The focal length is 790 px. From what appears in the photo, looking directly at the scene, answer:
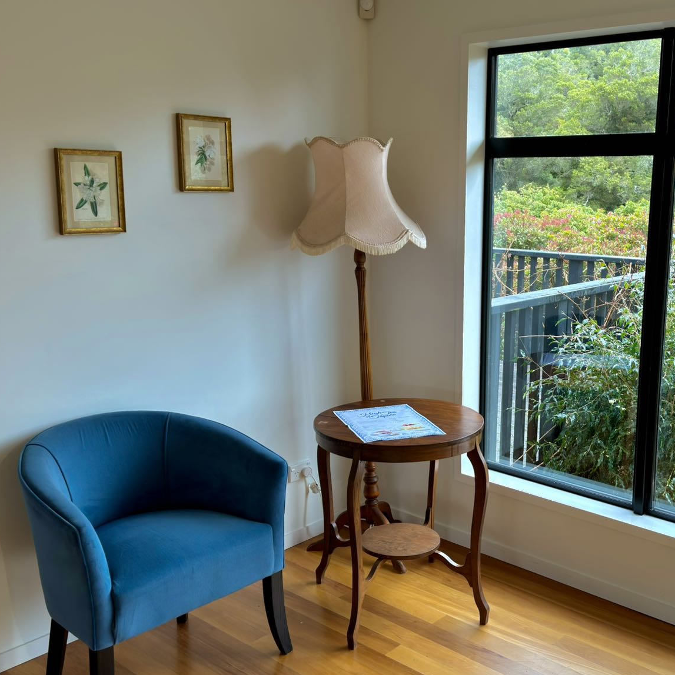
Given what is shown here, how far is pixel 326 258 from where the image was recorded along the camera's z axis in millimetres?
3394

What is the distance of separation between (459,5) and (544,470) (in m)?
1.87

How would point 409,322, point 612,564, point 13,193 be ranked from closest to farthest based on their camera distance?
point 13,193 → point 612,564 → point 409,322

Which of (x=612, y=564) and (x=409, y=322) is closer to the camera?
(x=612, y=564)

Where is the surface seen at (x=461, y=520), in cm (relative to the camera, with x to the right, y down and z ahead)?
(53, 79, 342)

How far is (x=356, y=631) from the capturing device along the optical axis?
106 inches

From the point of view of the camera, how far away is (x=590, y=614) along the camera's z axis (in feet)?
9.41

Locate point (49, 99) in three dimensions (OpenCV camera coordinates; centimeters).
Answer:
(-90, -75, 246)

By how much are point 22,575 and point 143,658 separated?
484 mm

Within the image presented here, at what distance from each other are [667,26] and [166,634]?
8.73 ft

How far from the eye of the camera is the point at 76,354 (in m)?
2.62

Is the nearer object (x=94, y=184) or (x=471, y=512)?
(x=94, y=184)

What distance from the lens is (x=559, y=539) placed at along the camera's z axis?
307 centimetres

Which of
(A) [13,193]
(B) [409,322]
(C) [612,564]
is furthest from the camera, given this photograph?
(B) [409,322]

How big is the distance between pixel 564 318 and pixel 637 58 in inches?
37.9

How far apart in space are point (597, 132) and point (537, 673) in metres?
1.87

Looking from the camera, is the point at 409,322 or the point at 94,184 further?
the point at 409,322

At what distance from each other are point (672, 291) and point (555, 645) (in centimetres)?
128

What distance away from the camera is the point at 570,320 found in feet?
10.0

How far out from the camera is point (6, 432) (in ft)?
8.13

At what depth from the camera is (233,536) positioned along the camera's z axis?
94.4 inches

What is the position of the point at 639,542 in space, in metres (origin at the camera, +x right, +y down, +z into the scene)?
(1.08, 0.73, 2.84)

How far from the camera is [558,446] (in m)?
3.18
